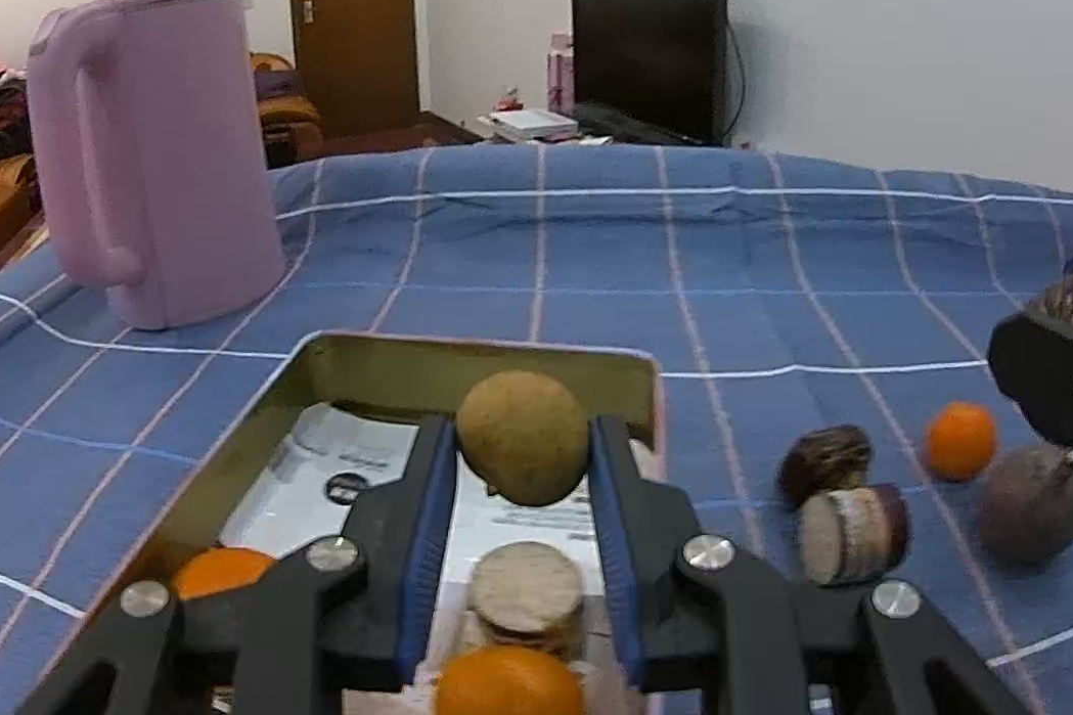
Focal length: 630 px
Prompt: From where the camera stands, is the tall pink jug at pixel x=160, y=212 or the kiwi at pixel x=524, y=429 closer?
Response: the kiwi

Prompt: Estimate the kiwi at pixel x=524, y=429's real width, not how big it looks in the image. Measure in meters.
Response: about 0.023 meters

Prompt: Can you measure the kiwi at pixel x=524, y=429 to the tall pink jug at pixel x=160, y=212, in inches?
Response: about 12.6 inches

